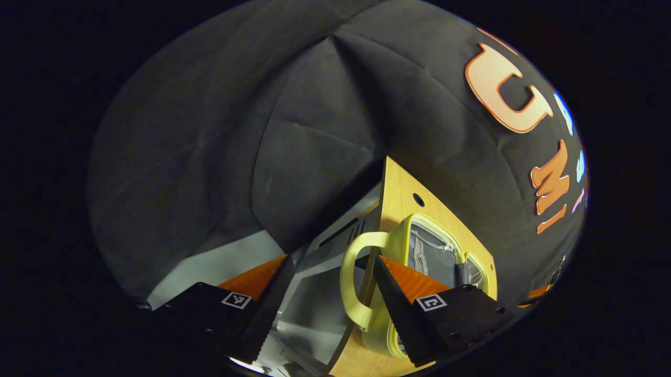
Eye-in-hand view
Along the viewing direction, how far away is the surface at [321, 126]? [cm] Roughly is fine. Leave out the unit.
50
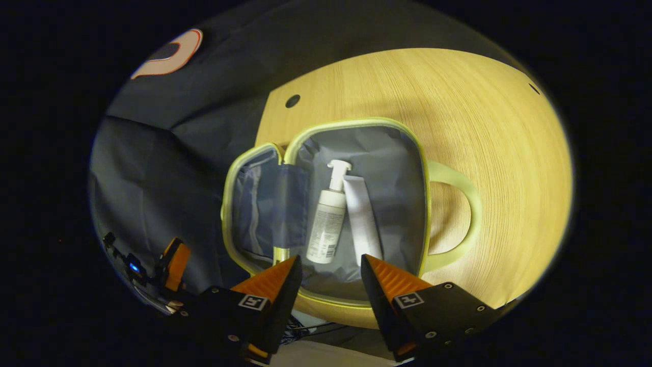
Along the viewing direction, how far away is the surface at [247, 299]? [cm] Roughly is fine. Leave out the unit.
6
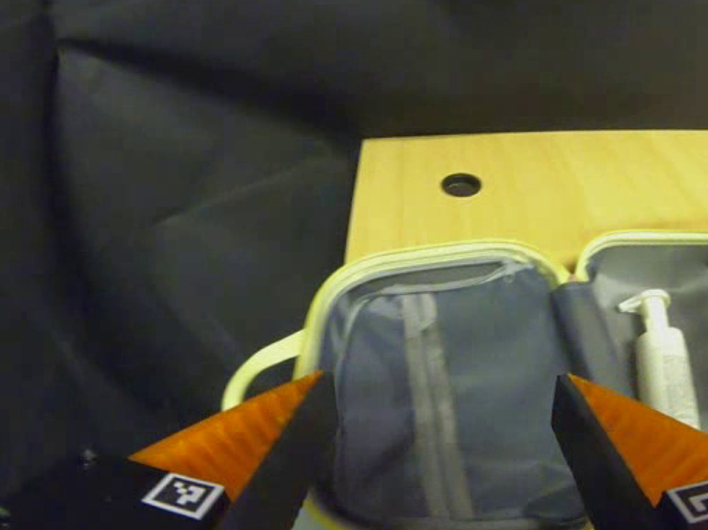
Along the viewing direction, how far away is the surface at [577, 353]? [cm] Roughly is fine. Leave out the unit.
31
